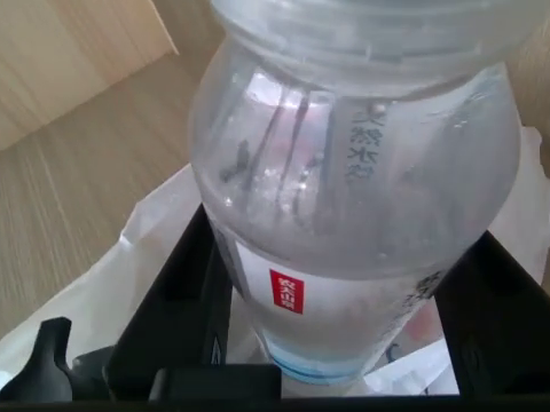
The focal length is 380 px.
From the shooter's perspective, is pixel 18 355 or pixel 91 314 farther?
pixel 91 314

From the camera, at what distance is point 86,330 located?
0.731 ft

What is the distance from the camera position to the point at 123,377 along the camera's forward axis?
6.7cm

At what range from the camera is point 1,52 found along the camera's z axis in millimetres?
391

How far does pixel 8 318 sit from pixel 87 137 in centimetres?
20.1

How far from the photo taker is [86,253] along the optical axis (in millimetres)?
317

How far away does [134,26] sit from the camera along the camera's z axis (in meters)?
0.437

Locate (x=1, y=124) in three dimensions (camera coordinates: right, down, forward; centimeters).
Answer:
(-30.0, -9.1, 42.8)

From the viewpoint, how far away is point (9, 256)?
336 mm

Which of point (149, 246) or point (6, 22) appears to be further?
point (6, 22)

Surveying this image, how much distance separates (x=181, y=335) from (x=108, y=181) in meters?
0.328

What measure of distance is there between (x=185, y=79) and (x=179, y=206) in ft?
0.758

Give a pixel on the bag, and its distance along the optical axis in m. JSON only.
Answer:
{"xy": [155, 229], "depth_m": 0.269}

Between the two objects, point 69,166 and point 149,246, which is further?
point 69,166

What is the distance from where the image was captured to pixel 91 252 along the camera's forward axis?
1.039ft

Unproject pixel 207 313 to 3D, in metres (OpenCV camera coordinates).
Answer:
(-0.014, 0.022, 0.080)

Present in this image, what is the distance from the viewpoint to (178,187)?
27.3 cm

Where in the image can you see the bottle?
[367,196]

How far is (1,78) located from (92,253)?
23.6 cm
